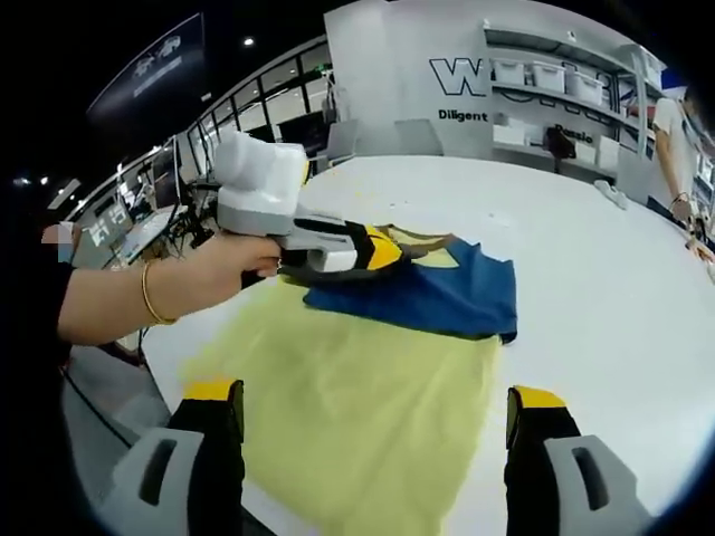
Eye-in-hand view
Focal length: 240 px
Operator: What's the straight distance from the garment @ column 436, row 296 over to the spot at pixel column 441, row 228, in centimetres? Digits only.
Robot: 18.9
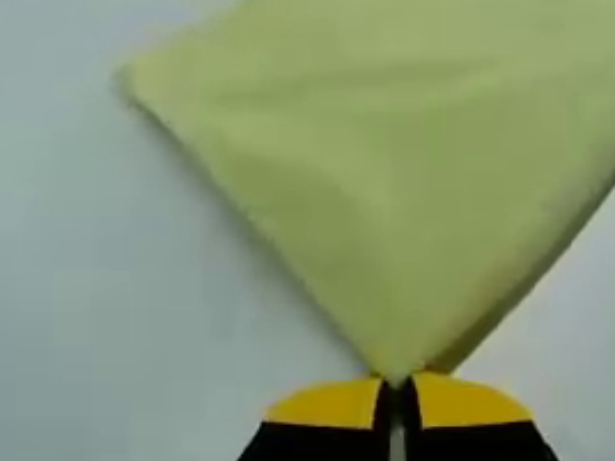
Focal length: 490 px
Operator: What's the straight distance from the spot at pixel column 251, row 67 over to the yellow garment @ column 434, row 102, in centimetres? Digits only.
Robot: 9.0
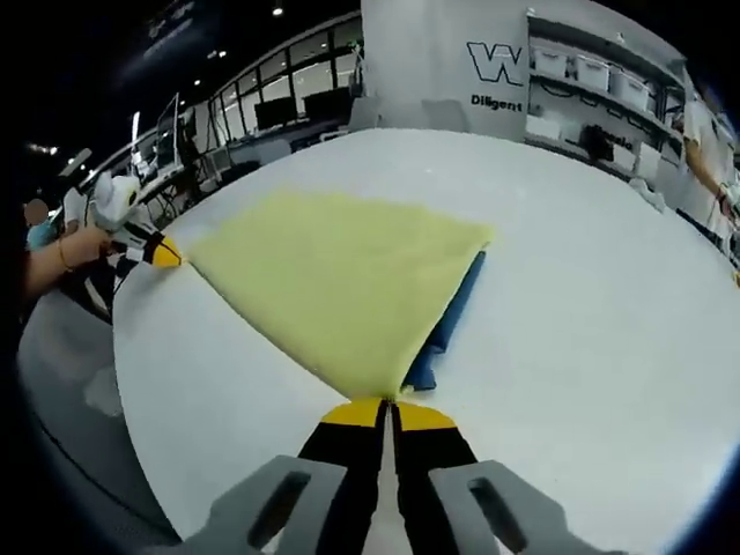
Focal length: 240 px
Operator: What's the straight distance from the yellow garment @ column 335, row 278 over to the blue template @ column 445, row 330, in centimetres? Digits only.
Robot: 10.0
